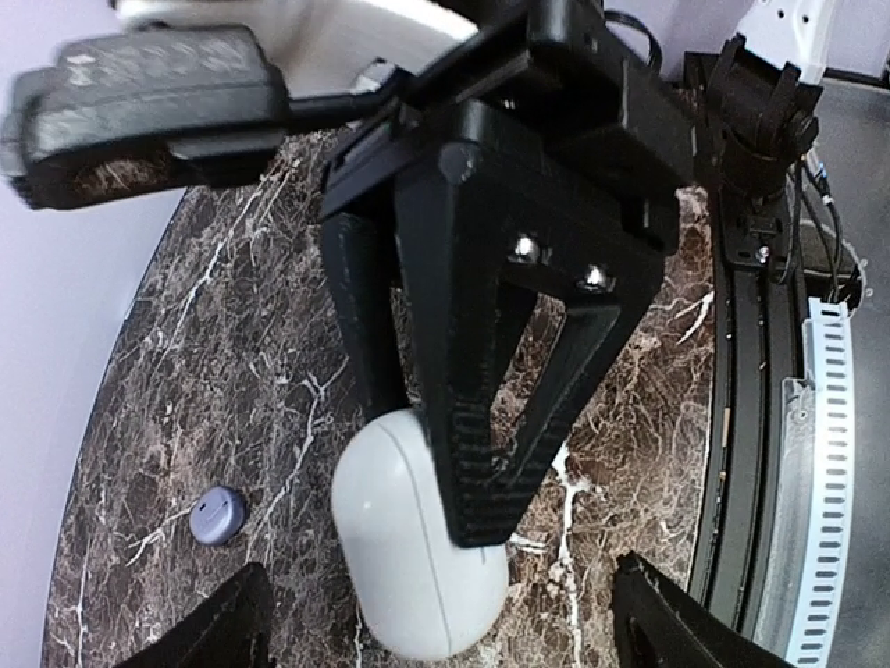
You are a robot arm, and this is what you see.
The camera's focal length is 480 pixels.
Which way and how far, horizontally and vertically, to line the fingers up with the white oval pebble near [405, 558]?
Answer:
Slide 0.8 centimeters to the left and 0.6 centimeters up.
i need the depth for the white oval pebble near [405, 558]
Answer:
9.3 centimeters.
